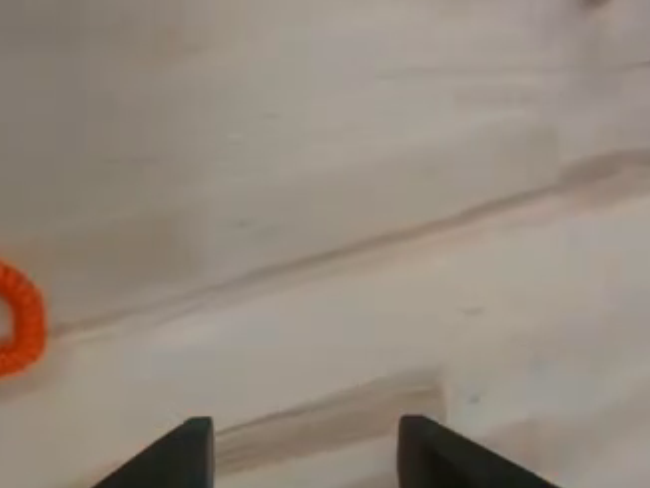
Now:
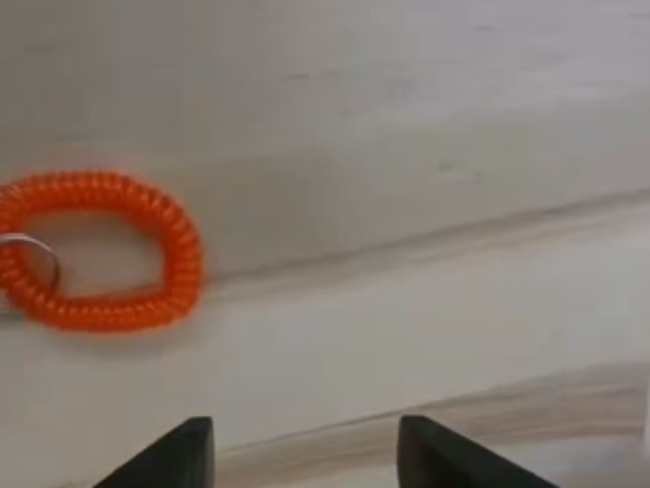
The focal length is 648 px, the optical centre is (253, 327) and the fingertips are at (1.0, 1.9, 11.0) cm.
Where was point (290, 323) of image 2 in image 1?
[127, 361]
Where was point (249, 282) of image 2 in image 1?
[84, 331]
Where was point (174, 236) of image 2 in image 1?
[19, 296]
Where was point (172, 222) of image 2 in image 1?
[15, 285]
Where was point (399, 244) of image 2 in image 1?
[213, 287]
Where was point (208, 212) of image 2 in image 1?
[45, 275]
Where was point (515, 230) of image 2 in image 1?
[308, 268]
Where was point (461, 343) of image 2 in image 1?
[282, 363]
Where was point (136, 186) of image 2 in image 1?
out of view
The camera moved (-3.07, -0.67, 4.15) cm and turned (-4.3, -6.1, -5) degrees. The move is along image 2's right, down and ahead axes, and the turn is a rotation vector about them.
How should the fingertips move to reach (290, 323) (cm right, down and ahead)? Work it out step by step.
Match in image 1: (127, 361)
Lens distortion: small
Without the rotation = (127, 361) rotated by (4.3, 6.1, 5) degrees = (197, 304)
Disparity in x = 197 - 290 = -93 px
Pixels from centre = 197 - 253 = -56 px
Depth = (focal length × move right - pixels from centre × move ahead) / disparity = (648 × (-3.07) - (-56) × 4.15) / (-93) = (-1989.36 - (-232.4)) / (-93) = -1756.96 / (-93) = 18.9 cm
Right of the camera = (x - centre x) × depth / focal length = (290 - 253) × 18.9 / 648 = 1.1 cm
Down from the camera = (y - centre y) × depth / focal length = (323 - 327) × 18.9 / 648 = -0.1 cm
From the fingertips = (right, down, depth) - fingertips = (1.1, -0.1, 18.9) - (1.0, 1.9, 11.0) = (0.1, -2.0, 7.9) cm
Between the fingers? no
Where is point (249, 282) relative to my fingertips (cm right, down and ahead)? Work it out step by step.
Match in image 1: (84, 331)
Lens distortion: small
Without the rotation = (84, 331) rotated by (4.3, 6.1, 5) degrees = (158, 271)
Disparity in x = 158 - 249 = -91 px
Pixels from centre = 158 - 253 = -95 px
Depth = (focal length × move right - pixels from centre × move ahead) / disparity = (648 × (-3.07) - (-95) × 4.15) / (-91) = (-1989.36 - (-394.25)) / (-91) = -1595.11 / (-91) = 17.5 cm
Right of the camera = (x - centre x) × depth / focal length = (249 - 253) × 17.5 / 648 = -0.1 cm
Down from the camera = (y - centre y) × depth / focal length = (282 - 327) × 17.5 / 648 = -1.2 cm
From the fingertips = (right, down, depth) - fingertips = (-0.1, -1.2, 17.5) - (1.0, 1.9, 11.0) = (-1.1, -3.1, 6.5) cm
Between the fingers? no
